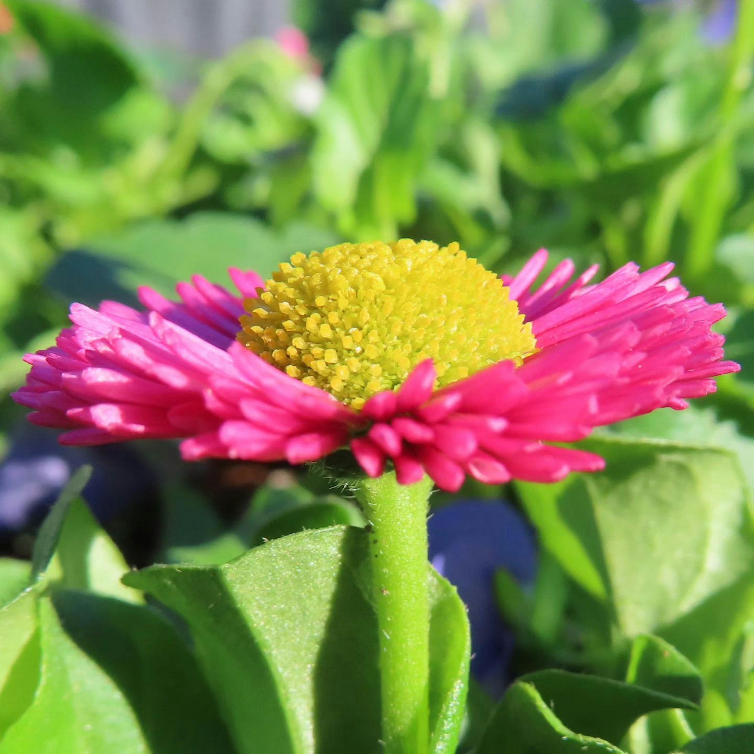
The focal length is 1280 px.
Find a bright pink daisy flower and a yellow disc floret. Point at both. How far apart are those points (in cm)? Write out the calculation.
Bright pink daisy flower: at (383, 362), depth ≈ 7.1 cm
Yellow disc floret: at (383, 318), depth ≈ 7.2 cm
Gap across the image ≈ 0.2 cm
Depth gap = 7.2 - 7.1 = 0.1 cm
Total distance = √(gap across the image² + depth gap²) = √(0.2² + 0.1²) = 0.2 cm
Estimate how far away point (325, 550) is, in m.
0.07
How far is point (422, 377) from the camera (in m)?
0.06
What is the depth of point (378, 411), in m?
0.07
